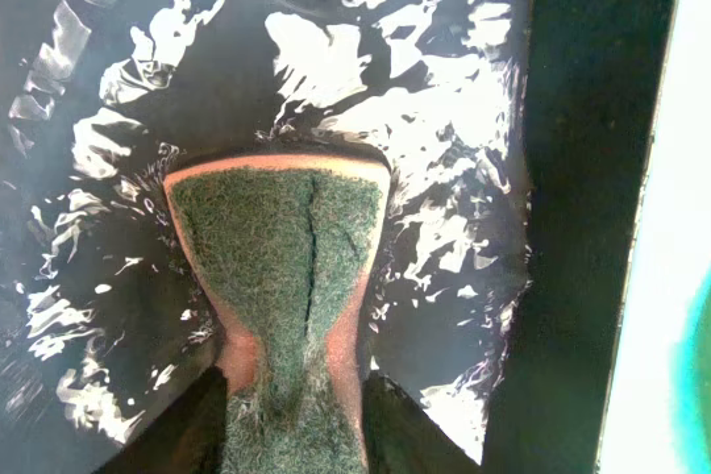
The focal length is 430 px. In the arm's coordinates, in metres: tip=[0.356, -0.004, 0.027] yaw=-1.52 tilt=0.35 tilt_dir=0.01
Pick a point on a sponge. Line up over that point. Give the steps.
Sponge: at (278, 215)
Going straight down, the gripper lands at: (292, 389)
Gap right in the picture ≈ -0.003 m
Gap up in the picture ≈ 0.039 m
Picture right, in the arm's axes = (cos(yaw), sin(yaw)) = (cos(-1.52), sin(-1.52)) = (0.051, -0.999)
Picture up, in the arm's axes = (-sin(yaw), cos(yaw)) = (0.999, 0.051)
Move = gap right · picture right + gap up · picture up = -0.003 · (0.051, -0.999) + 0.039 · (0.999, 0.051) = (0.039, 0.005) m
Goal = tip + move = (0.356, -0.004) + (0.039, 0.005) = (0.395, 0.001) m
Distance to move = √(0.039² + 0.005²) = 0.039 m
Lined up to begin with (within 0.02 m)? 0.039 ≥ 0.02, so no
